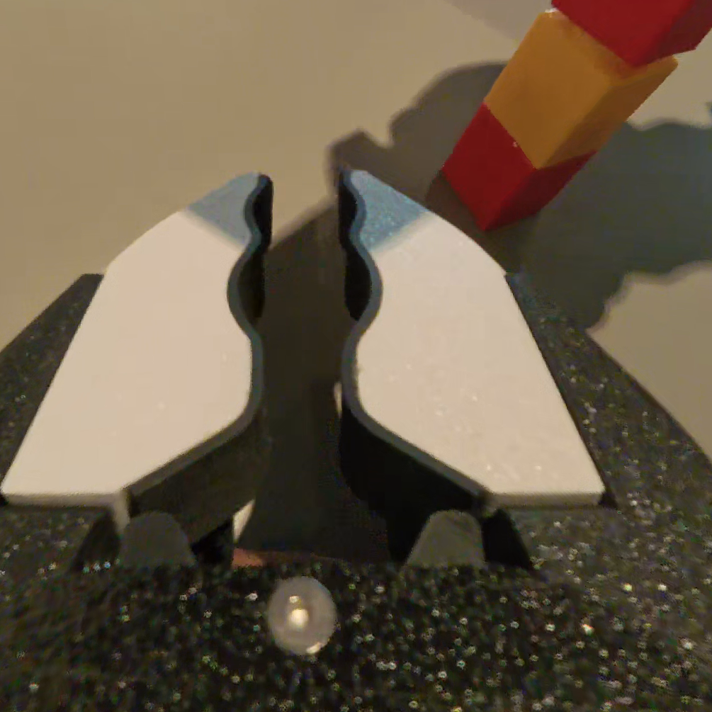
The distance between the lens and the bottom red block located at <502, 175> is 0.195 metres.
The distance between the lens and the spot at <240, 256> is 0.097 metres.
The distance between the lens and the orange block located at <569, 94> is 0.159 metres.
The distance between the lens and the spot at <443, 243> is 0.104 metres.
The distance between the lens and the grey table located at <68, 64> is 0.187 metres.
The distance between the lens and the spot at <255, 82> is 0.209 metres.
